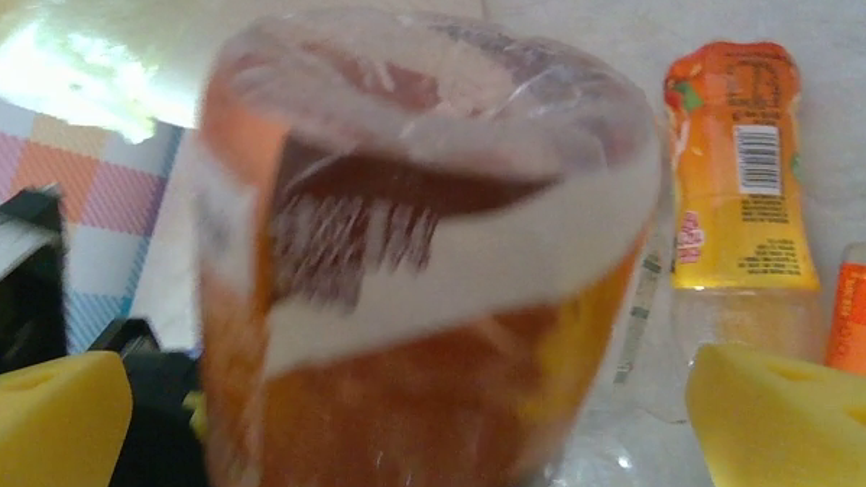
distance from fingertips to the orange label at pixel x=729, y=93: 10.0 inches.
